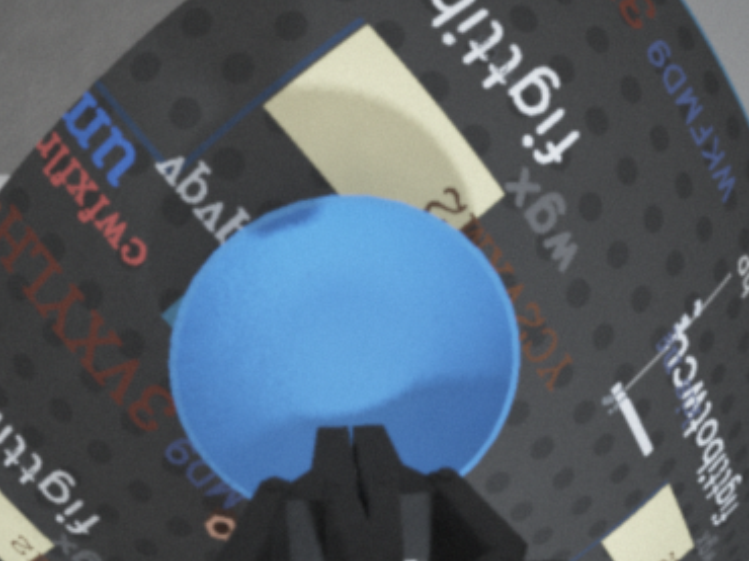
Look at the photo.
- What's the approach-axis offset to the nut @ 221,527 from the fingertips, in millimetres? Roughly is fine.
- 84 mm.
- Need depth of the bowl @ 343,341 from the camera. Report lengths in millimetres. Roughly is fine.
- 220 mm.
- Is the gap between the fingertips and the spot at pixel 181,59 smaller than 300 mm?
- Yes.
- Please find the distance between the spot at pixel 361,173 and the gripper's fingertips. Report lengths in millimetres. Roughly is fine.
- 125 mm.
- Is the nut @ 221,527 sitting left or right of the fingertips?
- Left.
